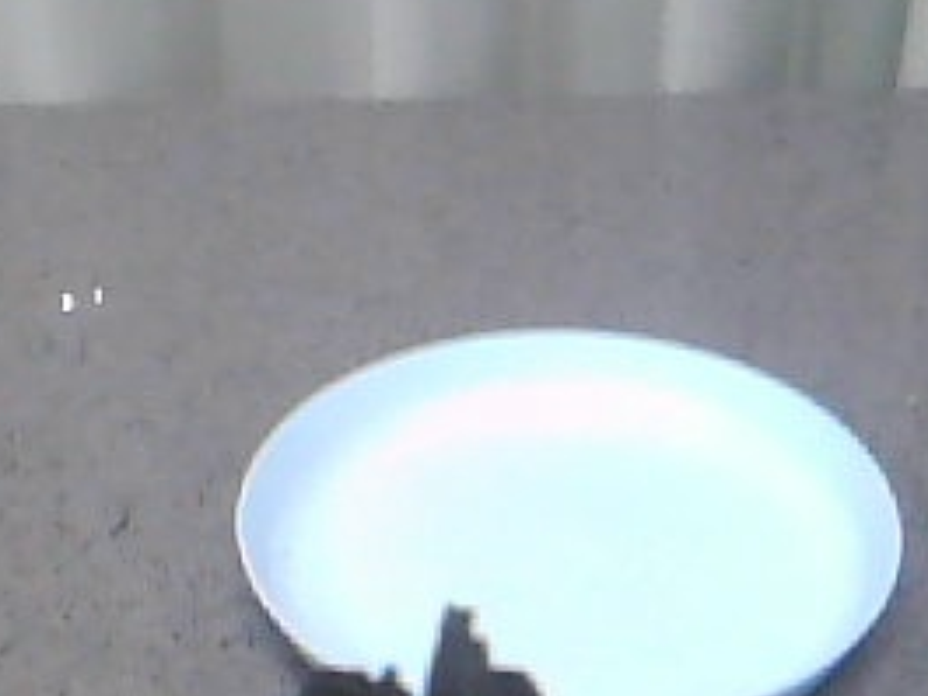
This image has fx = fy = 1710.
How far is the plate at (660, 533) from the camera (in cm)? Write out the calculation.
Physical size ≈ 18.2 cm
Edges: (278, 426), (867, 629)
Size in the image = √((867 - 278)² + (629 - 426)²) = 623 px
Distance = focal length · physical size / size in the image = 1710 · 18.2 / 623 = 50.0 cm
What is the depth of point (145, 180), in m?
0.707
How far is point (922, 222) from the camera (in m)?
0.662
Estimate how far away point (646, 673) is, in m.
0.454
